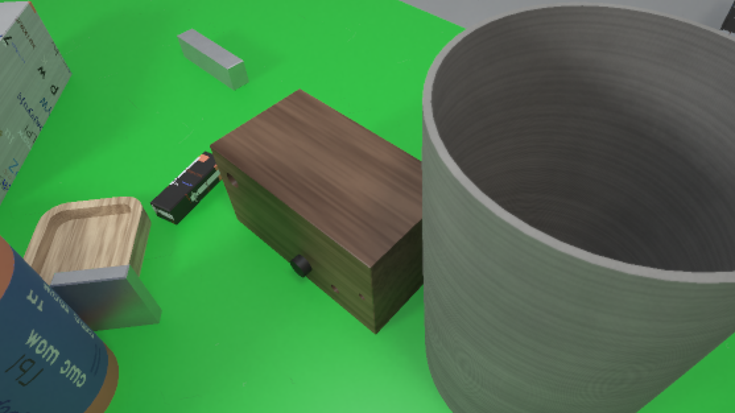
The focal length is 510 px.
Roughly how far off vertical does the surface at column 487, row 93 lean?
Approximately 2°.
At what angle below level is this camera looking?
Approximately 51°.
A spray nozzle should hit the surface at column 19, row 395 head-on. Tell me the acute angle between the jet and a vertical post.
Approximately 90°.
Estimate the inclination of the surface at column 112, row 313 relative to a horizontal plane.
Approximately 90°.
